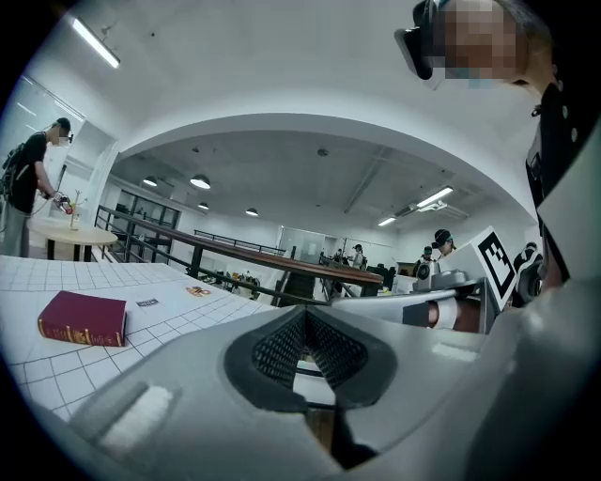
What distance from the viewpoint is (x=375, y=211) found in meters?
5.114

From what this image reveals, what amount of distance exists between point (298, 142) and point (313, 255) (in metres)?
3.935

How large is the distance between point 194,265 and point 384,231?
5908 millimetres

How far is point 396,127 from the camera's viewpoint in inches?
34.12

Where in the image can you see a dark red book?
[83, 318]

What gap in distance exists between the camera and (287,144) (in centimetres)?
281.9

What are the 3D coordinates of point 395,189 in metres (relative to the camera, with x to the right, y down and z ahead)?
(2.675, -1.392, 3.526)

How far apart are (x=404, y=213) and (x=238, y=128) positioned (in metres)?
4.595

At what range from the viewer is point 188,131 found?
3.829ft

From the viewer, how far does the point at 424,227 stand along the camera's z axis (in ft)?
14.345

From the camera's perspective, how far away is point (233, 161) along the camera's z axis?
3674 millimetres

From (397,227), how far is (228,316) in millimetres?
6337

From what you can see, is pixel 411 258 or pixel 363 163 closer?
pixel 363 163

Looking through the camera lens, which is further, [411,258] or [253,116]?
[411,258]

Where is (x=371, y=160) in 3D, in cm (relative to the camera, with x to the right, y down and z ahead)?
(156.0, -176.0, 279.5)

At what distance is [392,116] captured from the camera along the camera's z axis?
88.8cm

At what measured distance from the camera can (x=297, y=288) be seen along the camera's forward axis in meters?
5.491

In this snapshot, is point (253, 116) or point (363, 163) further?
point (363, 163)
